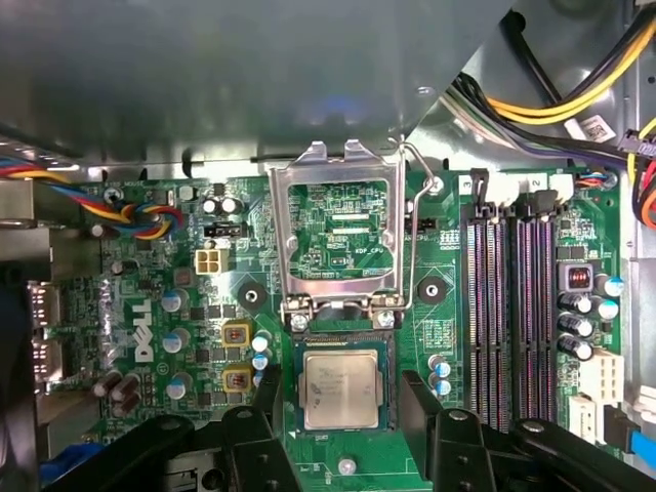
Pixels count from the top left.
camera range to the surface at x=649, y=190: 14.1 cm
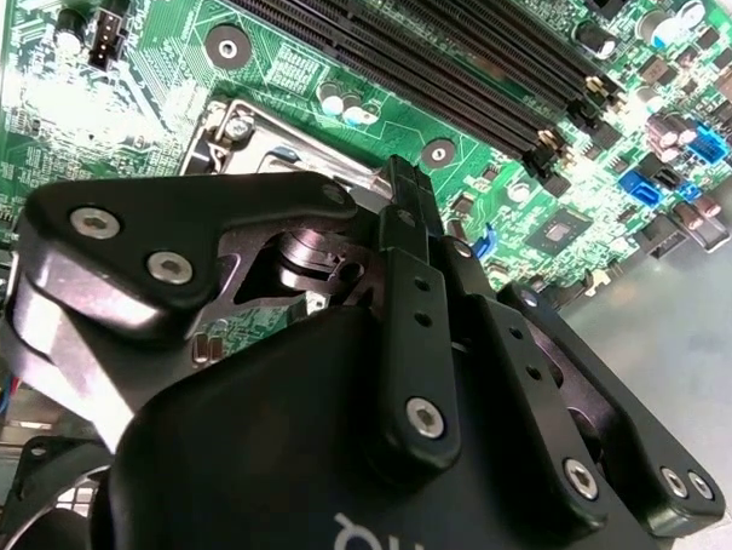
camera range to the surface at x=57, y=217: 7.0 cm
